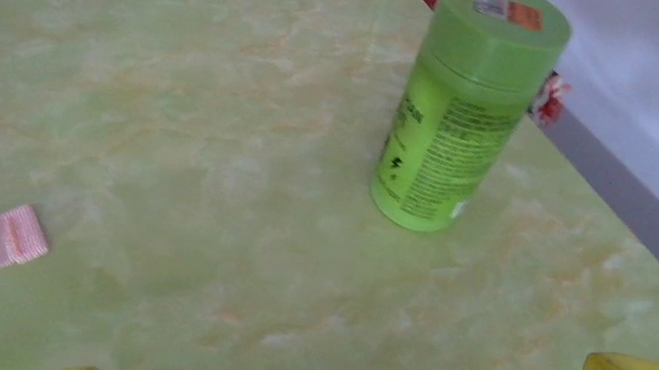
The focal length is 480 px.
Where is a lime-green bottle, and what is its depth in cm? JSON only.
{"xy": [463, 106], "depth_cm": 17.7}
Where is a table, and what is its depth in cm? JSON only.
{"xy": [185, 63], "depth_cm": 29.0}
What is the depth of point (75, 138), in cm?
23.6
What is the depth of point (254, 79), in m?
0.29
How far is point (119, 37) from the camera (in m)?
0.30
